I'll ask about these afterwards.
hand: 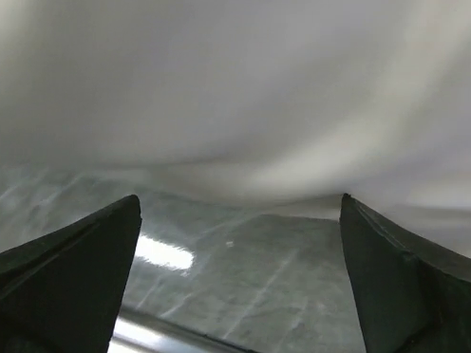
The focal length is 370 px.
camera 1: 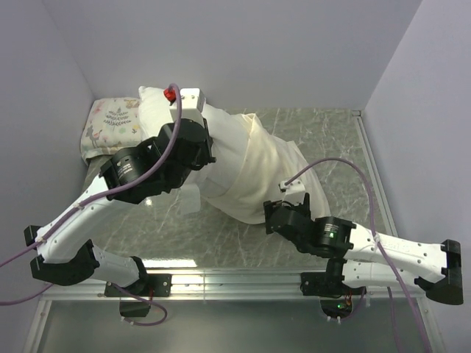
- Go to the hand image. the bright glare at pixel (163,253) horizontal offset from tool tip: Left 2.7 inches
